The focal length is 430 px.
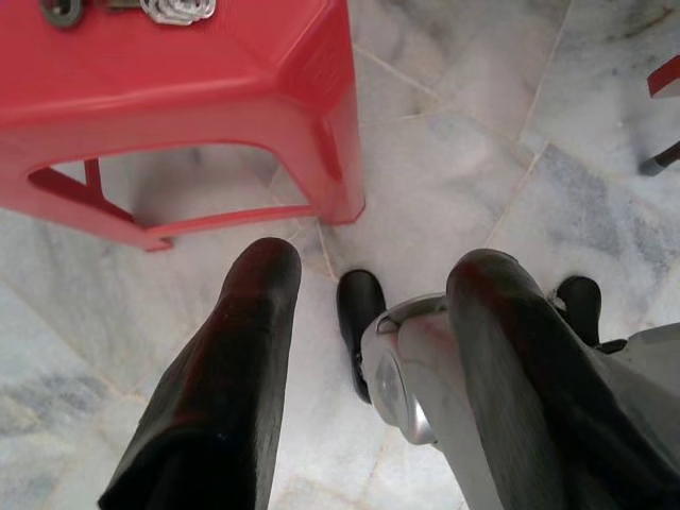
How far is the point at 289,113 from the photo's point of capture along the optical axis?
0.237 metres

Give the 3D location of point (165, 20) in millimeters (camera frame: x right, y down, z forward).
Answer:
(-82, -108, 198)

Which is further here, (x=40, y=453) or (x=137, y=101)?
(x=40, y=453)

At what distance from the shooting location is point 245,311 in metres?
0.070

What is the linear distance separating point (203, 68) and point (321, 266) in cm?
46.6

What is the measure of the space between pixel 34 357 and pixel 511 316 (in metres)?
0.761

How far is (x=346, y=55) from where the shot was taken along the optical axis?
9.49 inches

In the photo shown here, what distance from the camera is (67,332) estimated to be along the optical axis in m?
0.642

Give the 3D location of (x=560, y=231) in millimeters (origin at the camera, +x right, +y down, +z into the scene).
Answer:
(336, -38, 668)

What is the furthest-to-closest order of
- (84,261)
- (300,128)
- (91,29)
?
1. (84,261)
2. (300,128)
3. (91,29)

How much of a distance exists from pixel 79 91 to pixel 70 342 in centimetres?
56.4

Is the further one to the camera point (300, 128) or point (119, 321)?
point (119, 321)

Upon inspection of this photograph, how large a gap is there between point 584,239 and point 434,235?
237 millimetres

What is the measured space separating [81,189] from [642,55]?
800 millimetres

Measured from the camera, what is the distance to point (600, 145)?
2.200 feet

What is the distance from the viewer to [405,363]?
0.904ft

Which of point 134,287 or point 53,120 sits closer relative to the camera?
point 53,120

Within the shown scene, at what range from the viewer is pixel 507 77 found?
66.5cm

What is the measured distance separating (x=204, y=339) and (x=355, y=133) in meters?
0.308

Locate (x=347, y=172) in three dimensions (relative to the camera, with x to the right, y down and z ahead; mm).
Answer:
(4, -76, 398)

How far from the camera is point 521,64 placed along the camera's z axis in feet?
2.186

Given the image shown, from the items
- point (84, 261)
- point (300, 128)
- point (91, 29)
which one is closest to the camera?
point (91, 29)

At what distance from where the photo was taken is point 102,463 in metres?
0.646
